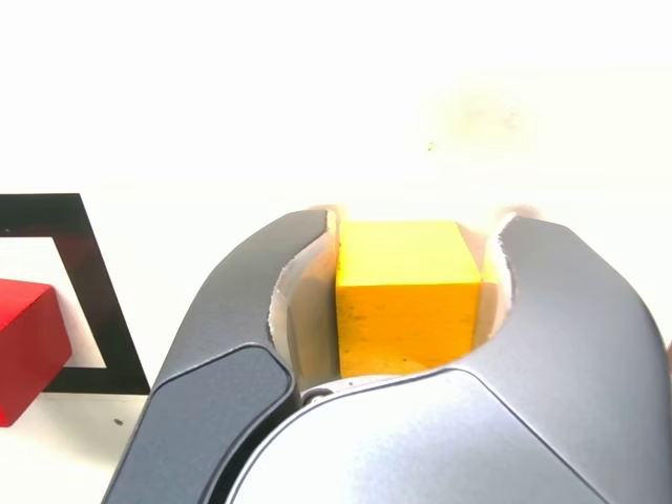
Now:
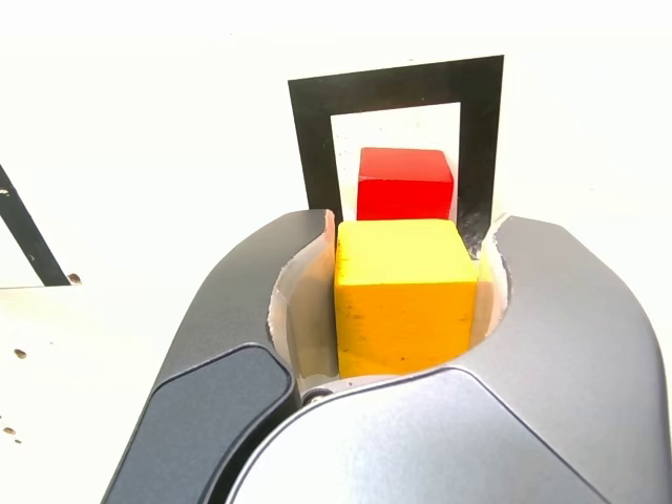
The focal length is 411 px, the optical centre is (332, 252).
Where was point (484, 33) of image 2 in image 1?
[49, 168]
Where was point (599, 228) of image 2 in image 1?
hidden
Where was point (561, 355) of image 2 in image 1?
on the gripper
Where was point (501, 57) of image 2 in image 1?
[79, 195]
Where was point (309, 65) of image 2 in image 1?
out of view
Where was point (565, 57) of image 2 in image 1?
[150, 201]
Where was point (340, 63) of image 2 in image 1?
out of view
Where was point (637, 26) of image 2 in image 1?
[217, 179]
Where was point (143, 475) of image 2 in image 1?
on the gripper
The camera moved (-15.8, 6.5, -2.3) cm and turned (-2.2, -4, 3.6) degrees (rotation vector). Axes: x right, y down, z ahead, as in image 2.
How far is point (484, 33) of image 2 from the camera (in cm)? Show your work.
In image 1: (49, 168)
Lens distortion: small
Without the rotation = (49, 168) rotated by (2.2, 4, -3.6) degrees = (83, 172)
Shift in x = 83 − 484 = -401 px
Pixels from centre = 83 − 332 = -249 px
Depth = (focal length × move right − pixels from centre × move ahead) ÷ shift = (411 × (-15.8) − (-249) × (-2.3)) ÷ (-401) = (-6493.8 − 572.7) ÷ (-401) = -7066.5 ÷ (-401) = 17.6 cm
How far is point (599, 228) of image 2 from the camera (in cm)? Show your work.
In image 1: hidden, so can't triangulate
Depth ≈ 21.7 cm
